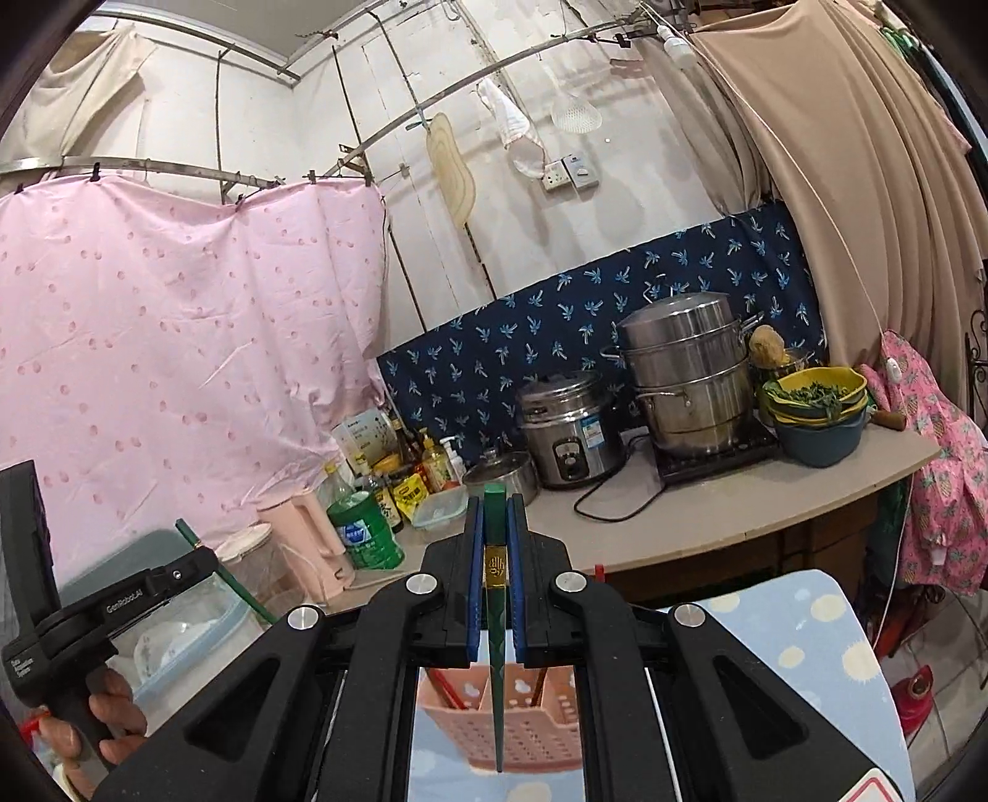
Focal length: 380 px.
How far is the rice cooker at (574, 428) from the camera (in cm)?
94.0
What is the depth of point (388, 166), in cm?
119.5
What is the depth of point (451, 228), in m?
1.21
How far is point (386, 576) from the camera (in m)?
0.74
